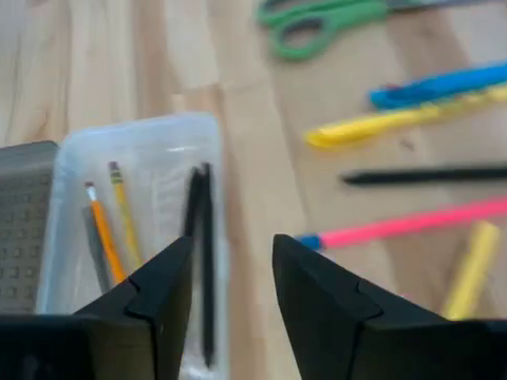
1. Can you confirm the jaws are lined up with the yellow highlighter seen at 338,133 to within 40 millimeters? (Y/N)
N
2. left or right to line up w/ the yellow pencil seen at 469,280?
right
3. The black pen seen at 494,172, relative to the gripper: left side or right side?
right
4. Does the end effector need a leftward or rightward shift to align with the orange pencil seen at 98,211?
left
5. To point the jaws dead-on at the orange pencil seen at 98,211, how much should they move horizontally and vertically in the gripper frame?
96 millimeters to the left; 54 millimeters down
